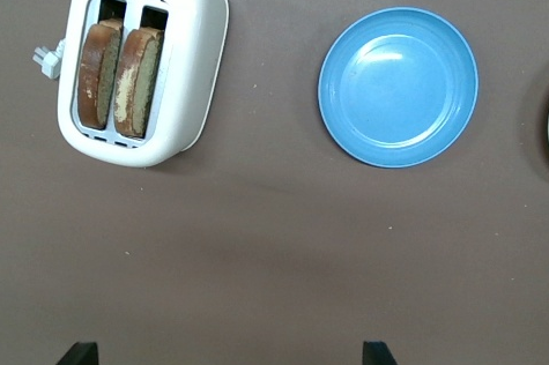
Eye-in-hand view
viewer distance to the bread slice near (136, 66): 15.8in
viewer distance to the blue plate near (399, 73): 22.6in
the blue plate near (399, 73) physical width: 7.8in
